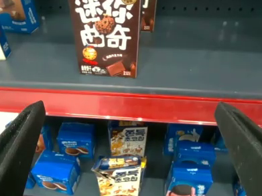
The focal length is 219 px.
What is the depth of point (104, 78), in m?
0.34
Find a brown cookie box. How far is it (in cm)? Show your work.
Position in the image: (107, 35)
Opposite edges: (75, 38), (138, 38)
Apparent size = 138 - 75 = 63 px
True size ≈ 8.7 cm
Depth = focal length × true size / apparent size = 219 × 8.7 / 63 = 30.2 cm
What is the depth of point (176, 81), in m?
0.33
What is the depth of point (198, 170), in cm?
53.0
